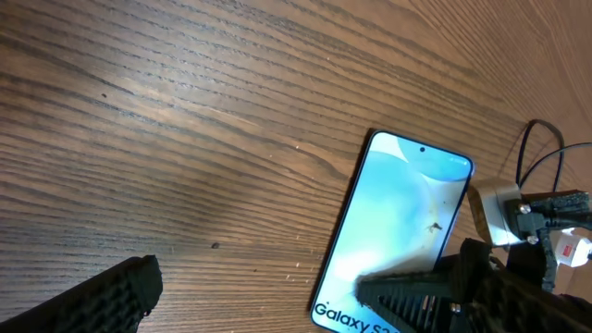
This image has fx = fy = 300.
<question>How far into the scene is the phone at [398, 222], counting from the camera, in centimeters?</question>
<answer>about 22.4 centimeters</answer>
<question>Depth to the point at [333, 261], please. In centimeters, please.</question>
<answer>about 22.6 centimeters</answer>
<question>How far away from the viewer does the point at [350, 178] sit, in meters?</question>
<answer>about 0.225 meters</answer>
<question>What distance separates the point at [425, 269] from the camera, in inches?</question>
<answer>about 8.9 inches</answer>
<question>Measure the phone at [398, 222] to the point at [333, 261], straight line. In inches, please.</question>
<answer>about 2.2 inches</answer>
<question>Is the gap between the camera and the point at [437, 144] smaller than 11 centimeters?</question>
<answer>no</answer>
